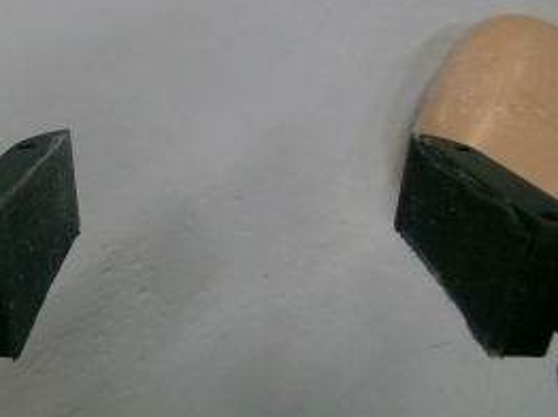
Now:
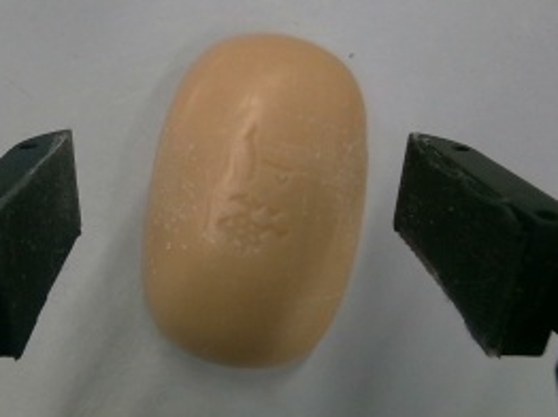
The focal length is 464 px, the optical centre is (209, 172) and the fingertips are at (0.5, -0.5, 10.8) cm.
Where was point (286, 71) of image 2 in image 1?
[546, 50]
